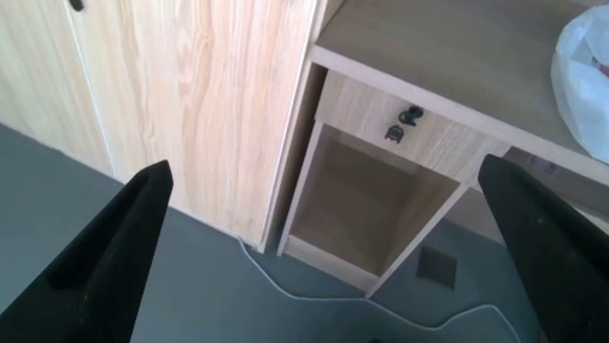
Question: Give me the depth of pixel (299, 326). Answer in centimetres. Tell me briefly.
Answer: It's 102.5cm away.

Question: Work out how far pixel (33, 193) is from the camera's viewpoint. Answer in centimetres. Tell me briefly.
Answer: Roughly 110.1cm from the viewpoint.

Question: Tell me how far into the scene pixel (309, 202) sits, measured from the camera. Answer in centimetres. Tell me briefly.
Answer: It's about 111.7cm away.

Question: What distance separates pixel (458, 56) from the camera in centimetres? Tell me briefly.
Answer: Close to 64.8cm.

